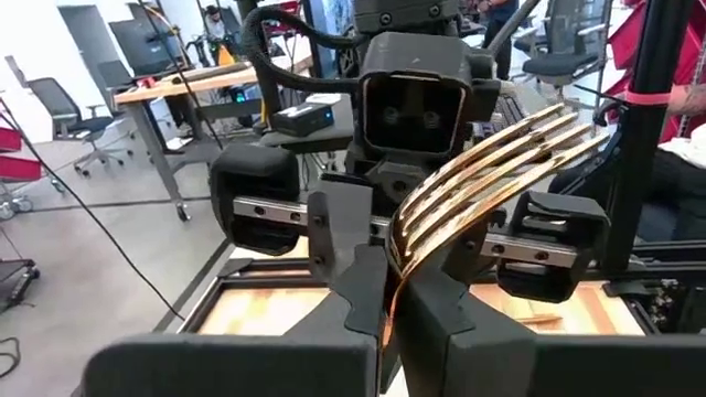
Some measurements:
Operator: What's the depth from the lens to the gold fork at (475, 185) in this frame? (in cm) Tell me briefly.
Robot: Close to 9.1 centimetres.
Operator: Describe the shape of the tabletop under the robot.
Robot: Flat with straight edges
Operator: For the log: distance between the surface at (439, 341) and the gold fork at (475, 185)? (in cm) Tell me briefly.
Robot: approx 4.4 centimetres
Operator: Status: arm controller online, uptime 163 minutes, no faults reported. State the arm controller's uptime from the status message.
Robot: The arm controller's uptime is 163 minutes.
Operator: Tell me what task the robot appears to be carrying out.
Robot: Gripping and holding a utensil
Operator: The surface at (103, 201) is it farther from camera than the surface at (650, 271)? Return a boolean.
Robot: true
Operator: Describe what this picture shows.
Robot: A black robot gripper holds up a shiny gold fork in a workshop-like room with desks, office chairs and another robot device in the background.
